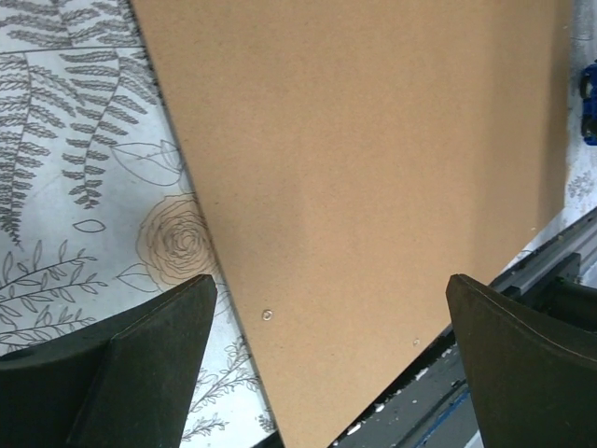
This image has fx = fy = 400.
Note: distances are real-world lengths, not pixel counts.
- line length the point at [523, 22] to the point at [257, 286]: 29.6 cm
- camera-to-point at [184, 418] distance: 12.2 cm
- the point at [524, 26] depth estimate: 30.4 cm
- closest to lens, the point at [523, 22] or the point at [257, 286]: the point at [257, 286]
